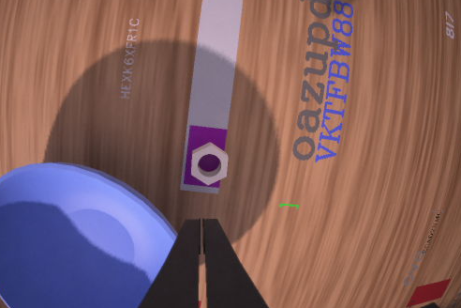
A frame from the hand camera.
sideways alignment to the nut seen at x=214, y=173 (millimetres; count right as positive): 11
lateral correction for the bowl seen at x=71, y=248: left
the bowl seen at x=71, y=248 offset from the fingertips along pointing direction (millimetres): 89
